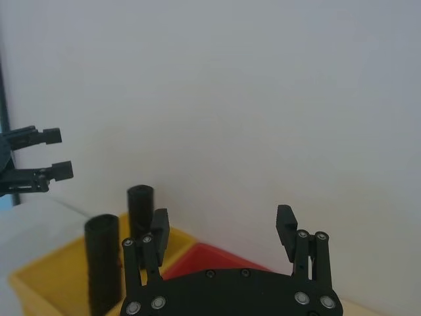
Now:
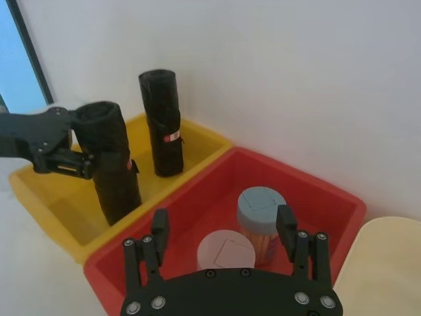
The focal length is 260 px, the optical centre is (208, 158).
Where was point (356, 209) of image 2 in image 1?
hidden
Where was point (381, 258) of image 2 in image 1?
out of view
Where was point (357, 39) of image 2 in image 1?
[270, 179]
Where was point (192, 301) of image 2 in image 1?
on the gripper
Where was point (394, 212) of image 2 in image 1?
hidden
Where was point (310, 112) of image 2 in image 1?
[249, 219]
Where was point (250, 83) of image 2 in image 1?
[208, 198]
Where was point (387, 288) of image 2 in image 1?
out of view
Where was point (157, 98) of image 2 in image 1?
[141, 208]
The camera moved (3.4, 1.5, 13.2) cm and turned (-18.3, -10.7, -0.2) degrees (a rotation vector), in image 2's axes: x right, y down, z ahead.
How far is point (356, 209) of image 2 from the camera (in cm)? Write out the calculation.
In image 1: hidden, so can't triangulate
Estimated depth ≈ 26.9 cm
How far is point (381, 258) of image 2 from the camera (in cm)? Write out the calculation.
In image 1: out of view, so can't triangulate
Estimated depth ≈ 27.4 cm
